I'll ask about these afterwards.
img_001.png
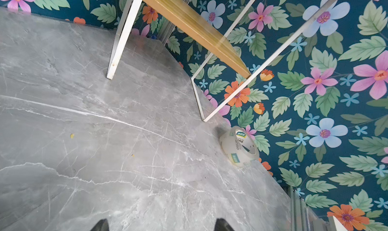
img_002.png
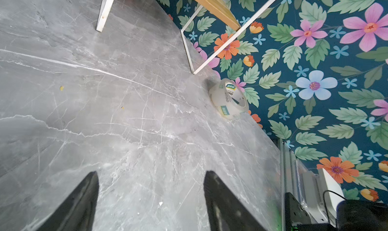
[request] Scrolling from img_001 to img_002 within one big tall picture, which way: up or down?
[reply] down
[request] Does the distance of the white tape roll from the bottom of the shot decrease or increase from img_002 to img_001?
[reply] decrease
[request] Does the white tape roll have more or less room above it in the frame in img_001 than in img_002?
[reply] more
